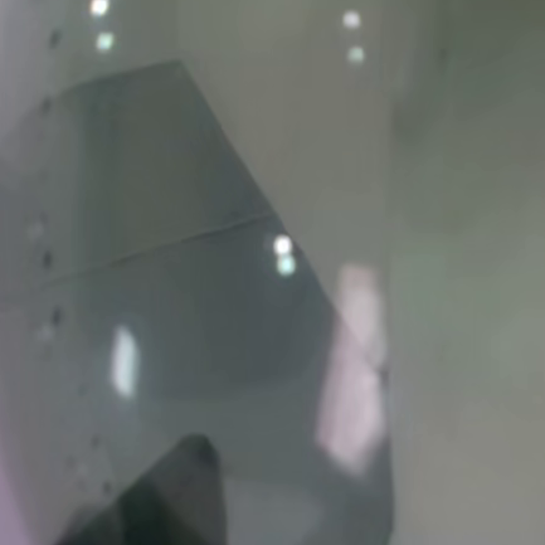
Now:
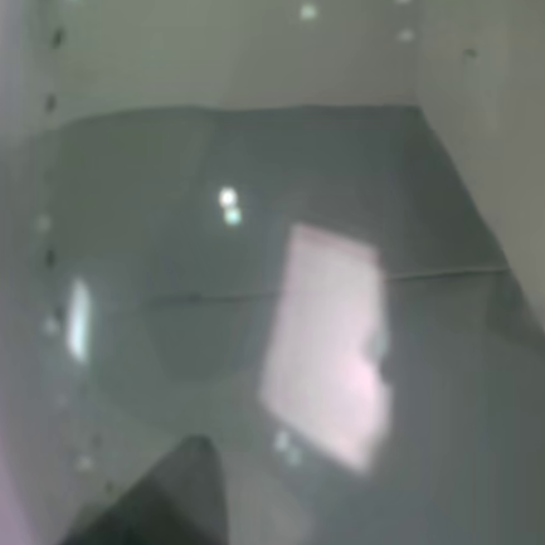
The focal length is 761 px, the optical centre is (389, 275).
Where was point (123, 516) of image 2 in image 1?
on the gripper
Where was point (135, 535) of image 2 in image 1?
on the gripper
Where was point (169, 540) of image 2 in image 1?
on the gripper
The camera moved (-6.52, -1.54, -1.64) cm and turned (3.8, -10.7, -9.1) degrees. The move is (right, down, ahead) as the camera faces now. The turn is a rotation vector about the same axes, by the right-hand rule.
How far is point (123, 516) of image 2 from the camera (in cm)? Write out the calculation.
Same point in image 1: it moves with the camera, so can't triangulate
Estimated depth ~ 9.4 cm
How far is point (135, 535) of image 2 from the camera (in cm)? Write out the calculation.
Same point in image 1: it moves with the camera, so can't triangulate
Estimated depth ~ 9.0 cm
